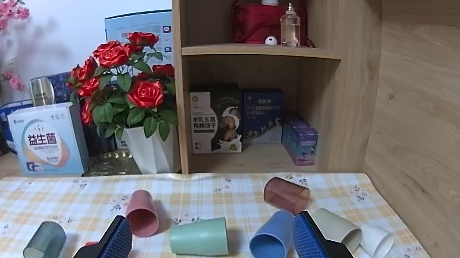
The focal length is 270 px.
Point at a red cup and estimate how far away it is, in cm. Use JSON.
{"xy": [289, 197], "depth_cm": 56.5}
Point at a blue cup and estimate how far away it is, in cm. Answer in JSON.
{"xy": [270, 245], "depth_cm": 48.2}
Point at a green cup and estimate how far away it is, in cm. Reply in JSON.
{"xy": [203, 237], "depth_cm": 45.4}
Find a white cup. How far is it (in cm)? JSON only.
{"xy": [378, 241], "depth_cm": 41.3}
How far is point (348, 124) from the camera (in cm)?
67.4
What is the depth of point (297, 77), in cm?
93.9
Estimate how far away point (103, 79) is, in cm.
56.4
